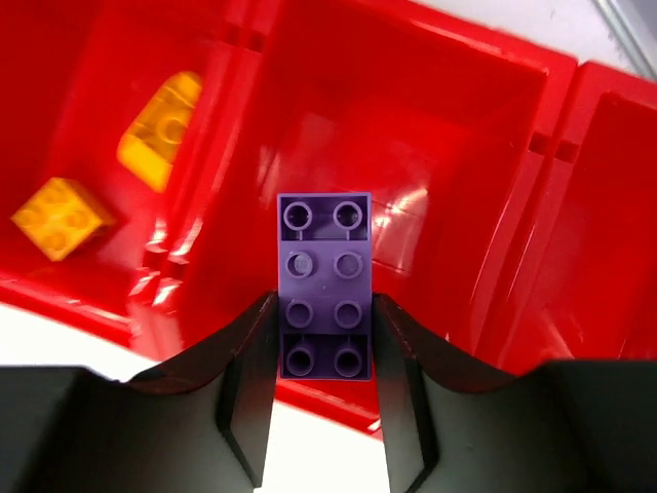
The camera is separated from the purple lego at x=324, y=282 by 13 centimeters.
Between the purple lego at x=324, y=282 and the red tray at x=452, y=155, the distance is 13 centimeters.
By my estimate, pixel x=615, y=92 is 14 centimeters from the camera.
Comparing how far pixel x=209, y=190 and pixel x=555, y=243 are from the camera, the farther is pixel x=555, y=243.
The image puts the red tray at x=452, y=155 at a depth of 22 centimeters.
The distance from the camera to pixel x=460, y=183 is 21 centimeters.
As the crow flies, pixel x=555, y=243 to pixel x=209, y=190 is 19 centimeters.
